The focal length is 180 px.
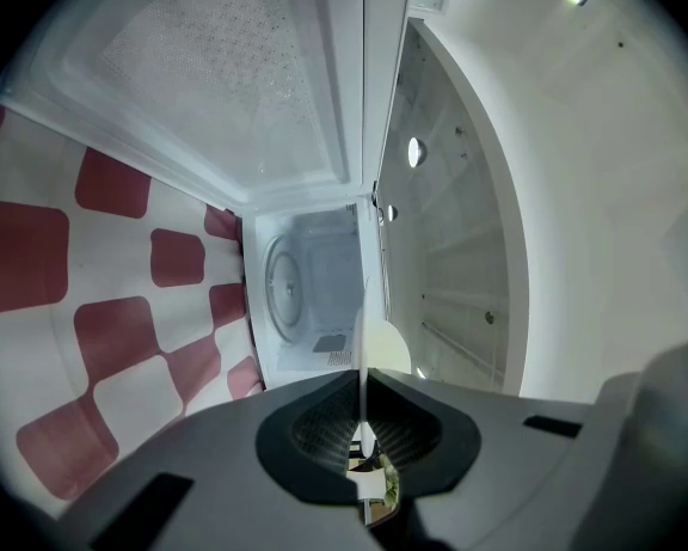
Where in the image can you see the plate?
[362,353]

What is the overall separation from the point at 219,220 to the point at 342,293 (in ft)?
1.24

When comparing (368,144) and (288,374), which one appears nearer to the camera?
(368,144)

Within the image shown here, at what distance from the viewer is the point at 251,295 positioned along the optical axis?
0.30 m

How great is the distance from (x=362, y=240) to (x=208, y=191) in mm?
235

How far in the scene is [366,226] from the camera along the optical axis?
0.924ft

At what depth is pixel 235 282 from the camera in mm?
302

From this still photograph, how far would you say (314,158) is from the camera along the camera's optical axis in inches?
7.34

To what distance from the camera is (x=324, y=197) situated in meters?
0.27

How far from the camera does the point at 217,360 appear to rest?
0.23 m

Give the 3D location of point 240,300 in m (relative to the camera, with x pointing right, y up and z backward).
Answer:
(-0.191, -0.046, -0.308)

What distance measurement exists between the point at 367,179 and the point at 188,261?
263mm

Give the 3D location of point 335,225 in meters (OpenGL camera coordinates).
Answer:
(-0.025, 0.136, -0.479)

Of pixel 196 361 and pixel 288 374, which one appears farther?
pixel 288 374

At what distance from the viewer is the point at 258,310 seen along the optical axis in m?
0.30

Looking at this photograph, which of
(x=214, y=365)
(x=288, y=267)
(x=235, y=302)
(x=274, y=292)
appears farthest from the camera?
(x=288, y=267)

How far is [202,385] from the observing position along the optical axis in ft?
0.63

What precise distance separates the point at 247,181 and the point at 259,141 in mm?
78
